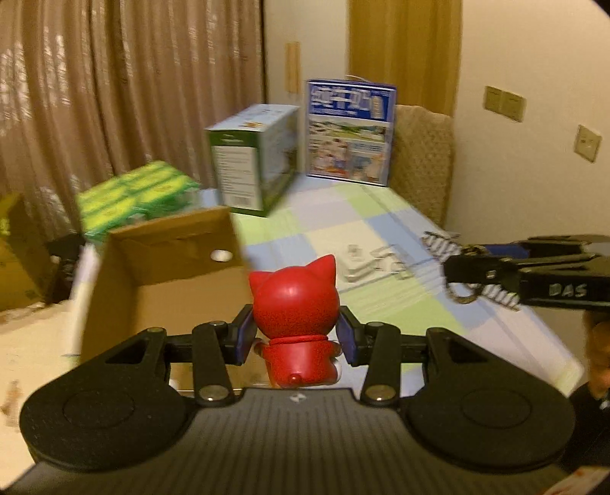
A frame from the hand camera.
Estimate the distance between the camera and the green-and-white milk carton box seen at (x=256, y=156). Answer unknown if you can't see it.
Around 22 inches
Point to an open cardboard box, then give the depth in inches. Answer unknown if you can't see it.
(x=168, y=267), 18 inches
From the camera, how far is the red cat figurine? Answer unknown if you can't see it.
Around 5 inches
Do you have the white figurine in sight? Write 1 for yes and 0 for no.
0
